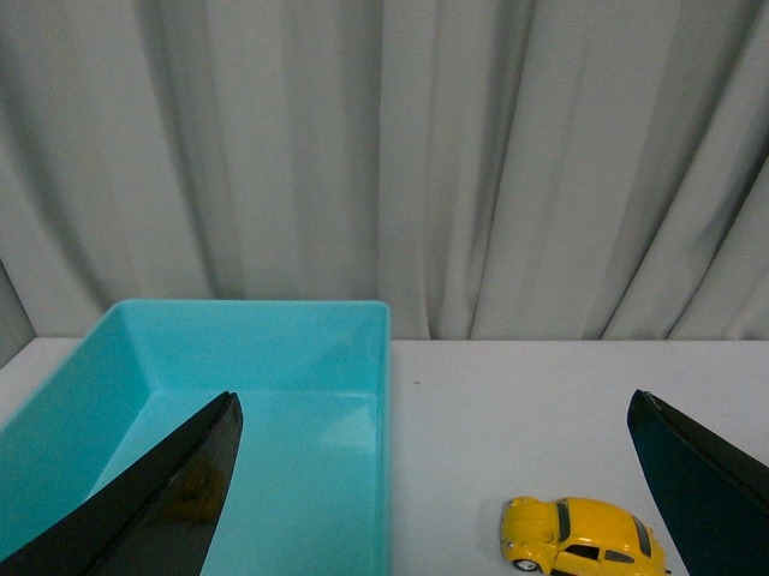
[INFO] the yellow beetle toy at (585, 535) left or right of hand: Right.
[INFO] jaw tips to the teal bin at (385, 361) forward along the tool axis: 216 mm.
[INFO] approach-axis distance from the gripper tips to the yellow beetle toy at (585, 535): 108 mm.
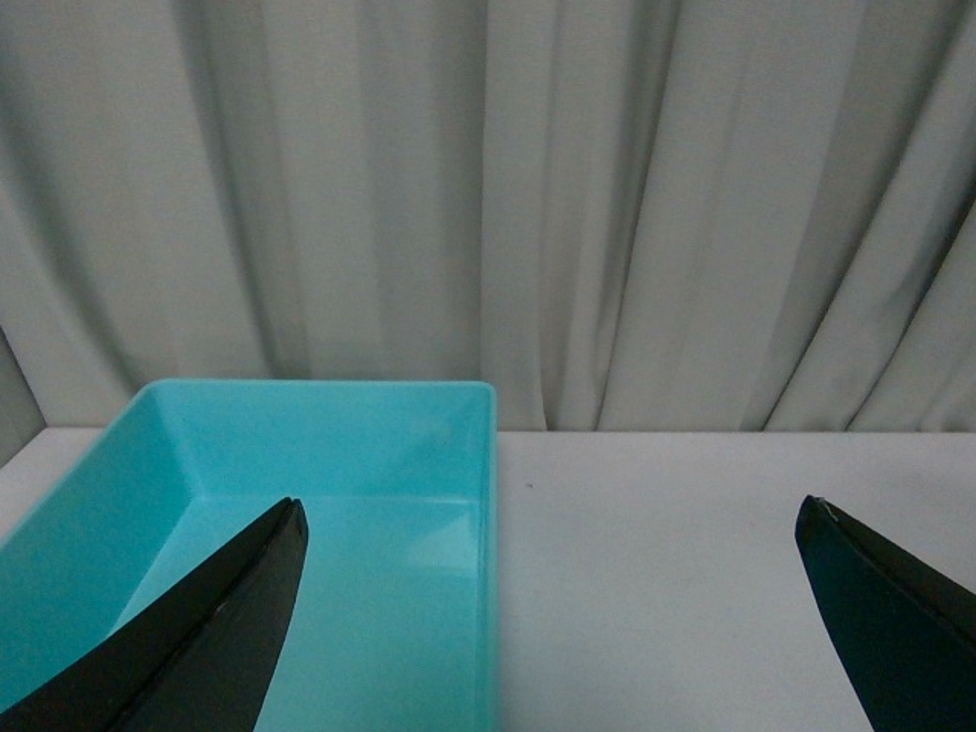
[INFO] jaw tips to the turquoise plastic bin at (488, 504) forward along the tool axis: 174 mm.
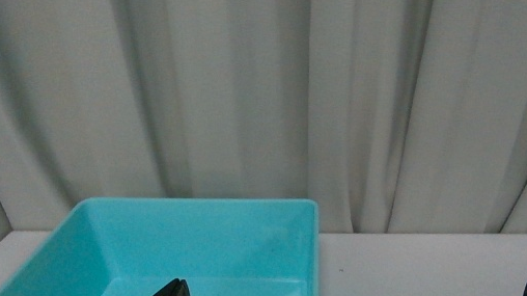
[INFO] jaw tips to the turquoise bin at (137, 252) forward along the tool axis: 282 mm.
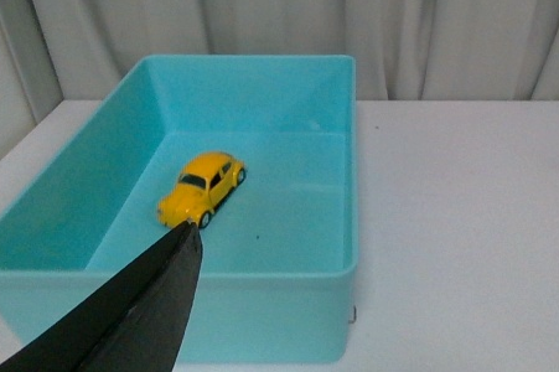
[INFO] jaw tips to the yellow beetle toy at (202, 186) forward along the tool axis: 283 mm.
